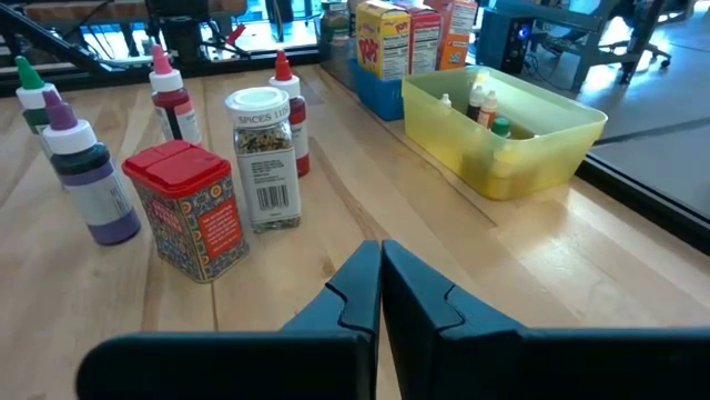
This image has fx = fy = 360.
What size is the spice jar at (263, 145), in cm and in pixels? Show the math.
True size ≈ 11.1 cm
Opposite edges: (254, 88), (277, 227)
Size in the image = sqrt((277 - 254)^2 + (227 - 88)^2) = 141 px
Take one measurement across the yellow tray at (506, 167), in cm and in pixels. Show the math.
True size ≈ 18.9 cm
Opposite edges: (404, 99), (577, 167)
Size in the image = sqrt((577 - 404)^2 + (167 - 99)^2) = 186 px
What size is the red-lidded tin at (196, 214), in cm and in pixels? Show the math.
True size ≈ 9.9 cm
Opposite edges: (166, 144), (221, 274)
Size in the image = sqrt((221 - 166)^2 + (274 - 144)^2) = 141 px
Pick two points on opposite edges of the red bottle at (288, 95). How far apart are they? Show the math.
True size ≈ 10.8 cm
Opposite edges: (277, 57), (309, 162)
Size in the image = sqrt((309 - 277)^2 + (162 - 57)^2) = 110 px
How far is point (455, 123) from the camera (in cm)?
34.6
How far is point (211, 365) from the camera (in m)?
0.035
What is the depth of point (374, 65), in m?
0.453
